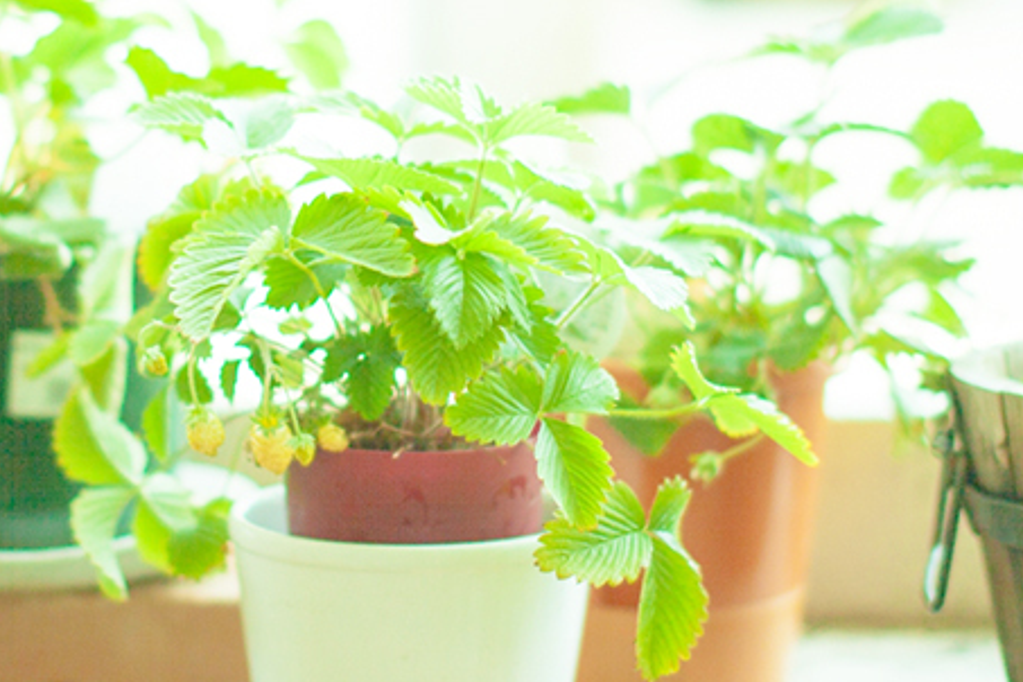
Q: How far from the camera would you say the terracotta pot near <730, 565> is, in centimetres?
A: 88.3 cm
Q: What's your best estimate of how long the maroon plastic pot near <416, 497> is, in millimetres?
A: 90 mm
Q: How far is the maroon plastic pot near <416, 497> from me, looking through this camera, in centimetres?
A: 75.6 cm
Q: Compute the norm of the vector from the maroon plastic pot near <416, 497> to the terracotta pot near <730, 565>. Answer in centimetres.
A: 19.2 cm
